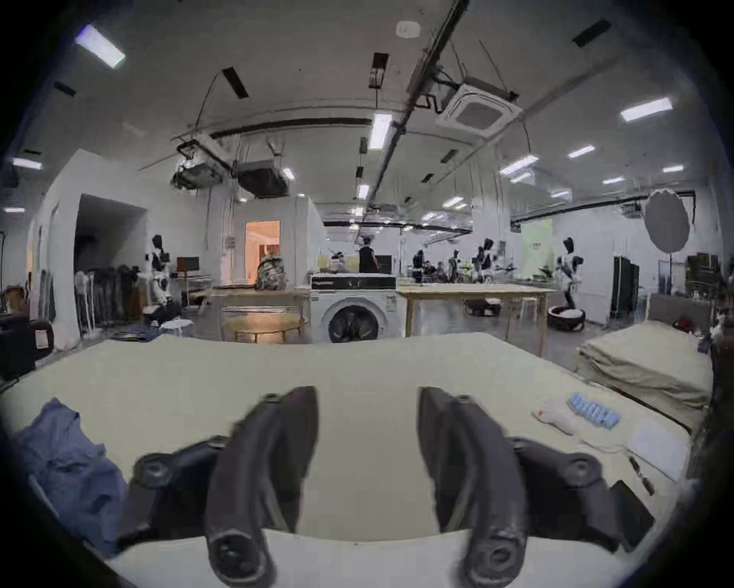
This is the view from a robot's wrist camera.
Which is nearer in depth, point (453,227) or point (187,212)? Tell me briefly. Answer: Comparing point (453,227) with point (187,212), the nearer to the camera is point (187,212).
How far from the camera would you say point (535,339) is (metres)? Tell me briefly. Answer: From the lens, point (535,339) is about 2.4 meters away.
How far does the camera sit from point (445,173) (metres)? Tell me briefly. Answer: Point (445,173) is at a depth of 7.9 meters.
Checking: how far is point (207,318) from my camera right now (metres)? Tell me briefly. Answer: The z-distance from the camera to point (207,318) is 3.6 meters.
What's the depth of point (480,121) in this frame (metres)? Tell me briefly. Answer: The estimated depth of point (480,121) from the camera is 2.4 meters.
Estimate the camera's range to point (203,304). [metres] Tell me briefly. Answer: The z-distance from the camera to point (203,304) is 3.7 meters.
